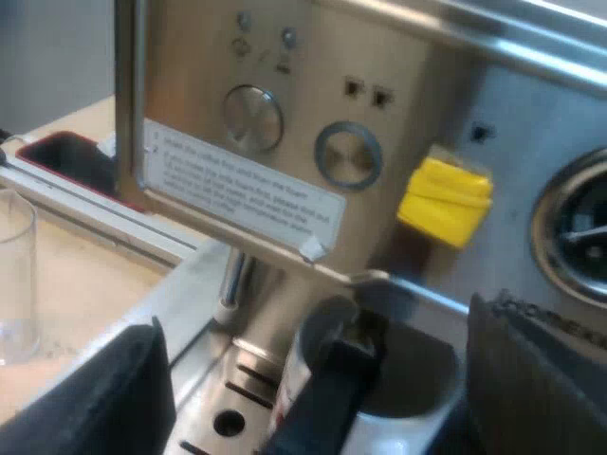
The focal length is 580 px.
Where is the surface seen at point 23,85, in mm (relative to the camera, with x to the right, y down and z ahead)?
(-578, -305, 1170)

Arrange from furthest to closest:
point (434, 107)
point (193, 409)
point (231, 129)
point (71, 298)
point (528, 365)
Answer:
point (71, 298) > point (193, 409) > point (231, 129) > point (434, 107) > point (528, 365)

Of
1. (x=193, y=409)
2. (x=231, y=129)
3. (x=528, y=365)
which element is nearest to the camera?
(x=528, y=365)

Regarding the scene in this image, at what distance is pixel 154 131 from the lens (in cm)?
18.4

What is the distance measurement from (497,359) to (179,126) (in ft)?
0.40

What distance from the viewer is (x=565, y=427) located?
0.08 metres

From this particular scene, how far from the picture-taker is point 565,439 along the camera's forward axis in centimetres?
8.1

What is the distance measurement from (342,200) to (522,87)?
0.06 metres

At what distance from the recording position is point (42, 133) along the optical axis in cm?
63.7

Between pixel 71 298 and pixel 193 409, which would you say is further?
pixel 71 298

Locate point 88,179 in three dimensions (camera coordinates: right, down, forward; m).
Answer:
(-0.217, -0.057, 0.567)

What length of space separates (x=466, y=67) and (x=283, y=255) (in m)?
0.08

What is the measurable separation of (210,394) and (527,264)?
243 mm

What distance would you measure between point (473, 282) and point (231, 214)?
0.260ft

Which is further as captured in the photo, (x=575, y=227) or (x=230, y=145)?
(x=230, y=145)

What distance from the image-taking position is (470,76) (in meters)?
0.14

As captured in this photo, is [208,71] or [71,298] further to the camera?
[71,298]

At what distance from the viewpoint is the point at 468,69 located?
0.14 m

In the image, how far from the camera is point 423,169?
0.15m

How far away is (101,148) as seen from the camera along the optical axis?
0.60 m

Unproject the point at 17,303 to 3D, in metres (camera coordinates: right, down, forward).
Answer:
(-0.196, 0.044, 0.389)

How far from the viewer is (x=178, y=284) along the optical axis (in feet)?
1.41
